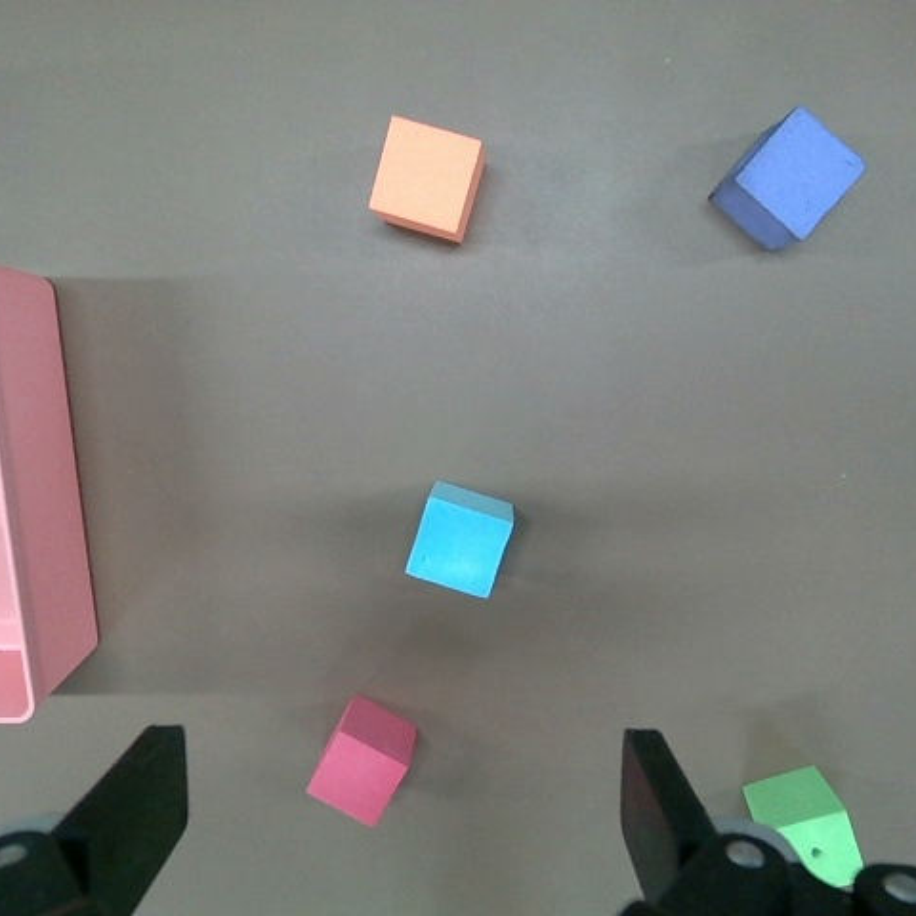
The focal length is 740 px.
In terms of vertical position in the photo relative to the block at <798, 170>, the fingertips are further down.
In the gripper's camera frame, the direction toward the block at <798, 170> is up.
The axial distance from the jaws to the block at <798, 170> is 31.7 centimetres.
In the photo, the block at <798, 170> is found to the right of the gripper.
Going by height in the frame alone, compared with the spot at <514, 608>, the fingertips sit lower.
